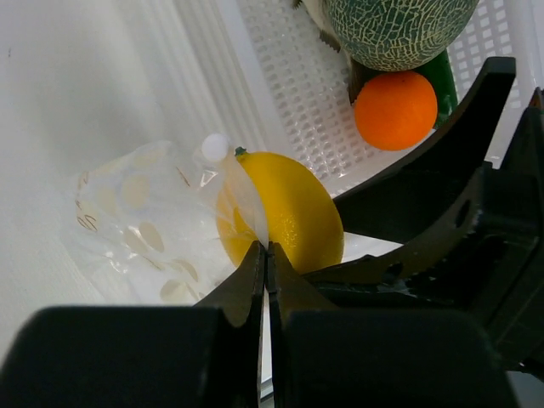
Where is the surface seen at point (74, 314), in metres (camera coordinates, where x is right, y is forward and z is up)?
(-0.020, 0.033, -0.011)

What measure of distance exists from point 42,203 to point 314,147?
26.2 cm

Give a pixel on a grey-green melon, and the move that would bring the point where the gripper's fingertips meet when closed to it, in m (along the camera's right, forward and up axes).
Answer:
(399, 29), offset (0.095, 0.091, 0.150)

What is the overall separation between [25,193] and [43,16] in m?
0.149

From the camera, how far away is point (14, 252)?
0.942ft

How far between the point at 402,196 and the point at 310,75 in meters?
0.213

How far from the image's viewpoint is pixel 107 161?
299mm

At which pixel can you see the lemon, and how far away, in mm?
[285, 213], 157 mm

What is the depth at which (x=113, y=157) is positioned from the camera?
0.301 meters

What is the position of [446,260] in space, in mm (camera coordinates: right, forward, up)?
(44, 84, -14)

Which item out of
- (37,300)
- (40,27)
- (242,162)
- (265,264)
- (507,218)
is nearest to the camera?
(507,218)

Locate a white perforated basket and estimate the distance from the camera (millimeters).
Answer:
(297,94), 340 millimeters

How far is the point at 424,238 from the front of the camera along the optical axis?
10.0 cm

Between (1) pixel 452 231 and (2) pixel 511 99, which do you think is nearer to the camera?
(1) pixel 452 231

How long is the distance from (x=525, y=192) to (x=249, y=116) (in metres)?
0.282

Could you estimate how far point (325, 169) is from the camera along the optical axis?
36.0 cm

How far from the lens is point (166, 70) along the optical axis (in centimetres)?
30.3

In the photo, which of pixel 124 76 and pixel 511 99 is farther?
pixel 511 99

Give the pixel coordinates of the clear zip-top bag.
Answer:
[145,221]

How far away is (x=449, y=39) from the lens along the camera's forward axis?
0.847 ft

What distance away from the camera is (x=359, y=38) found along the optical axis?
0.858 ft
